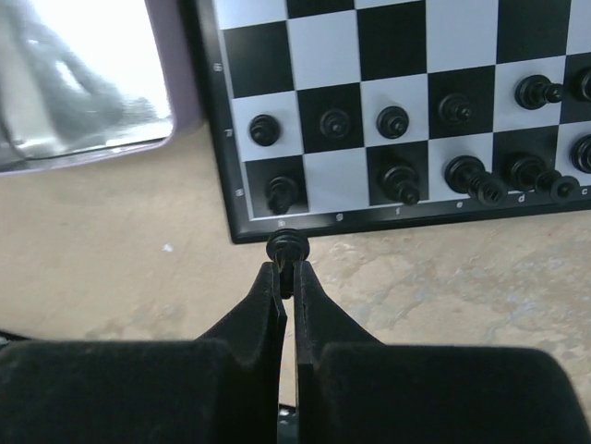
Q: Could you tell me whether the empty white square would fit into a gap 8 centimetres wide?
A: Yes.
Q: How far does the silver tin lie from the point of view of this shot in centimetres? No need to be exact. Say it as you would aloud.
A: Twenty-one centimetres.
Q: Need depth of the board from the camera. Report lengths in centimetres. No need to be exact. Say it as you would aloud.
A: Twenty-two centimetres.
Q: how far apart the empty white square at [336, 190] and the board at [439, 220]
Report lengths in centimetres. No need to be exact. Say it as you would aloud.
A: Six centimetres.
